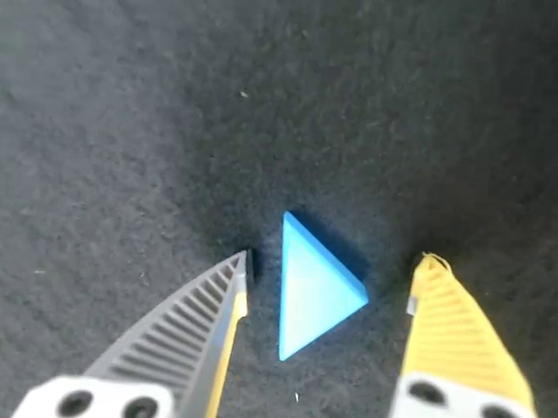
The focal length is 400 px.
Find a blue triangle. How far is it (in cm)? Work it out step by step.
Location: (309, 293)
Endpoints: (281, 286), (366, 289)
Apparent size = sqrt((366 - 281)^2 + (289 - 286)^2) = 85 px
Actual size: about 2.5 cm
Distance = focal length * actual size / apparent size = 400 * 2.5 / 85 = 11.8 cm
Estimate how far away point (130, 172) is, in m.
0.099
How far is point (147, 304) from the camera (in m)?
0.117
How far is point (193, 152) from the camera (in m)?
0.097
